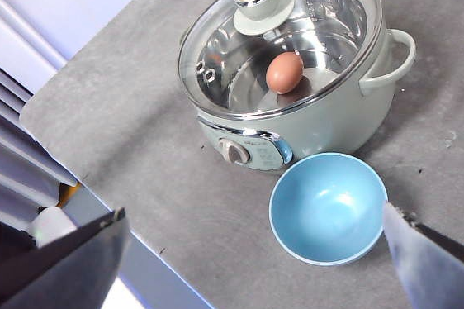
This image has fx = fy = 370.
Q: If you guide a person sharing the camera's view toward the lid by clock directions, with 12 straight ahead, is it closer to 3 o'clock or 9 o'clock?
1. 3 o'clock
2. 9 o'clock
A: 1
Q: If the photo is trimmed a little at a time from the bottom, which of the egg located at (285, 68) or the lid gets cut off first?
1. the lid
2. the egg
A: 2
